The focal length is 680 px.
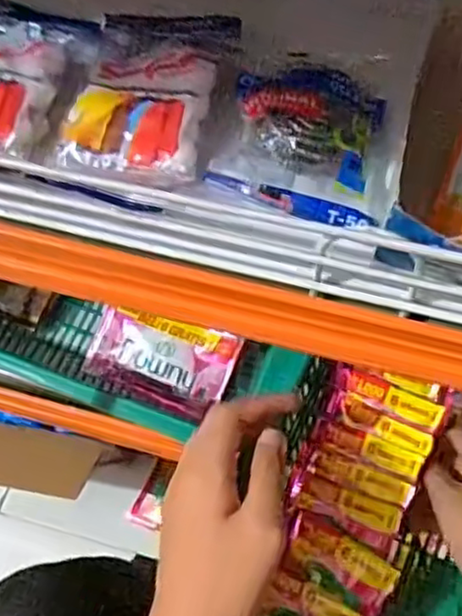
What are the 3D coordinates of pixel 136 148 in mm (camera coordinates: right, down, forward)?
(-42, -71, 300)

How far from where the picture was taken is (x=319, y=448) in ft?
1.44

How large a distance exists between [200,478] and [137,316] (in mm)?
220

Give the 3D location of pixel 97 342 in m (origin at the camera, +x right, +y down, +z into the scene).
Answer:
(-0.107, 0.027, 0.549)

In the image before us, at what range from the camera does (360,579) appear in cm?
40.6

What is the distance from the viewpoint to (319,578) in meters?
0.41

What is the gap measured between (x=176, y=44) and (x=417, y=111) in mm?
165

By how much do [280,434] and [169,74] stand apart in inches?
7.56

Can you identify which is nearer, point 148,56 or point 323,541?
point 148,56

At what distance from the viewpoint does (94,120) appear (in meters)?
0.31

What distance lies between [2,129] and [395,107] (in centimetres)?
23.6

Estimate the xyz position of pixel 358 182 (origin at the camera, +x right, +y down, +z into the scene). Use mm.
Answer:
(57, -57, 300)

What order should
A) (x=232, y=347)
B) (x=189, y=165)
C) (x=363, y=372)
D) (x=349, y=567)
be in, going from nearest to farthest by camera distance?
(x=189, y=165) → (x=349, y=567) → (x=363, y=372) → (x=232, y=347)

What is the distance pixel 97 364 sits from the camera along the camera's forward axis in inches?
21.48

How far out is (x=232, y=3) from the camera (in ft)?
1.43

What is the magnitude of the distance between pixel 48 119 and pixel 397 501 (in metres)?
0.30

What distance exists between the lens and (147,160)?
0.987ft

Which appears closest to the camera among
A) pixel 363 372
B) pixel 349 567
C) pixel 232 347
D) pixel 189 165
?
pixel 189 165

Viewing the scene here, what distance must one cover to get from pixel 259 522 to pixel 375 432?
0.14 m

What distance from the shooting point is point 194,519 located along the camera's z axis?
332 millimetres

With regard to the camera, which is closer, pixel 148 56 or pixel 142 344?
pixel 148 56

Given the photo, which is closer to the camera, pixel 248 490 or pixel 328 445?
pixel 248 490

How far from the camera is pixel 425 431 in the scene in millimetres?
436
